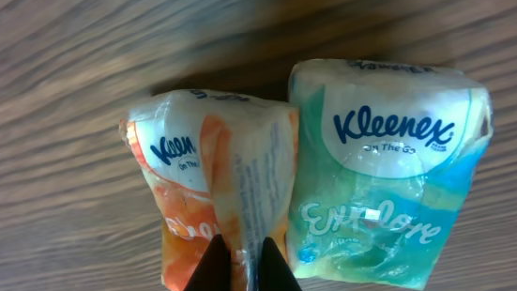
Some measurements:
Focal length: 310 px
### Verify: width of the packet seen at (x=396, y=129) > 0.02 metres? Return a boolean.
true

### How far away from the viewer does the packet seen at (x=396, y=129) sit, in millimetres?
81 millimetres

